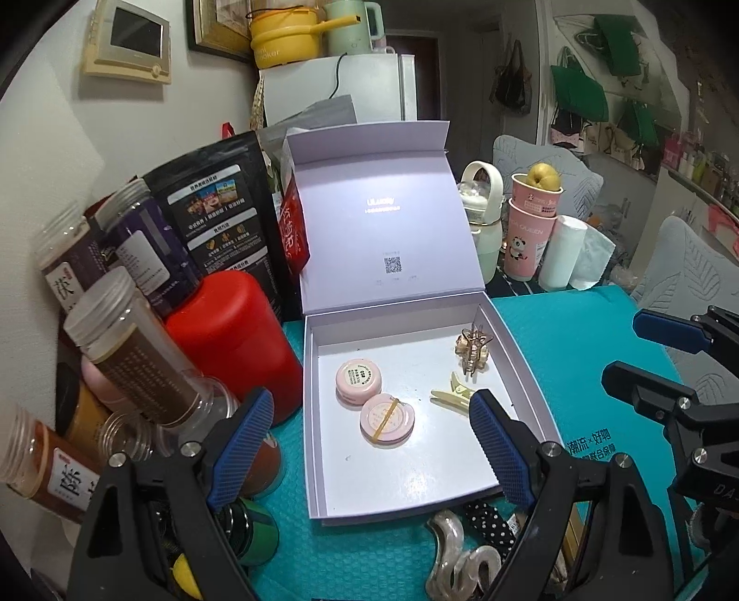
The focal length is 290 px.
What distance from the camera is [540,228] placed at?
37.6 centimetres

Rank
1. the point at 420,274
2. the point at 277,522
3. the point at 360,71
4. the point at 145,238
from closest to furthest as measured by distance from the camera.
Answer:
1. the point at 145,238
2. the point at 277,522
3. the point at 420,274
4. the point at 360,71

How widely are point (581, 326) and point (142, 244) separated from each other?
0.55 m

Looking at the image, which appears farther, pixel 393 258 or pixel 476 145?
pixel 476 145

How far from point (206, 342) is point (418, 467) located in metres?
0.22

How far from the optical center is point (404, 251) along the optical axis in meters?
0.34

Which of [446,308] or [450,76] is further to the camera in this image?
[450,76]

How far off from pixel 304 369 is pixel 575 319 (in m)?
0.40

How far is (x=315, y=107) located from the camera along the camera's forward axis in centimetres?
43.9

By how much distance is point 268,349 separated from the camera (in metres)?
0.24

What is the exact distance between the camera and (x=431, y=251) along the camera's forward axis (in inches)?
13.47

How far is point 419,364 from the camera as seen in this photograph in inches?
12.96

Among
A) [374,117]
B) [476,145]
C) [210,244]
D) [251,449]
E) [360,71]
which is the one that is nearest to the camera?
[251,449]

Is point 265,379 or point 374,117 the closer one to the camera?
point 265,379

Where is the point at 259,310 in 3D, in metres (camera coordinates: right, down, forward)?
(-0.093, 0.008, 0.229)

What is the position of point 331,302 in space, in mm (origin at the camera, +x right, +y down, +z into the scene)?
(-44, 2, 326)

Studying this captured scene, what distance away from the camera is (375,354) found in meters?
0.34

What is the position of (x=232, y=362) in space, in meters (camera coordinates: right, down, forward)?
(-0.114, 0.050, 0.212)

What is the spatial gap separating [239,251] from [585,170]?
0.75 m

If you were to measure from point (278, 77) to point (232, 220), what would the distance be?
75.4 centimetres

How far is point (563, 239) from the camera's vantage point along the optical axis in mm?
373

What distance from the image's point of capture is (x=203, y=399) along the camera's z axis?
17.5cm

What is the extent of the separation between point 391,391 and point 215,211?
0.907ft
